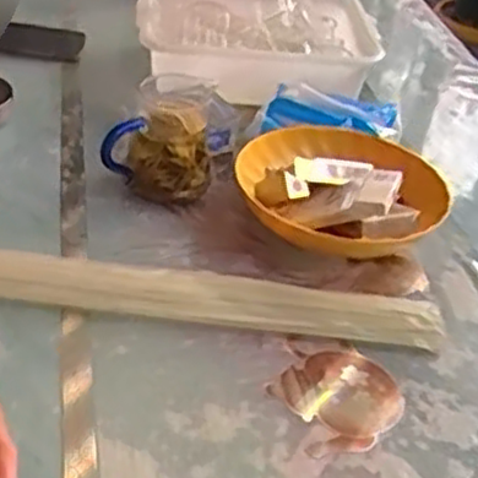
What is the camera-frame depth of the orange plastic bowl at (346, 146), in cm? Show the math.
Edges: (234, 172), (450, 211)
Physical span across the line of sight ≈ 21.1 cm
Span in pixels = sqrt((450 - 234)^2 + (211 - 172)^2) = 219 px
Focal length ≈ 850 px
Depth = focal length * physical span / span in pixels = 850 * 21.1 / 219 = 81.9 cm
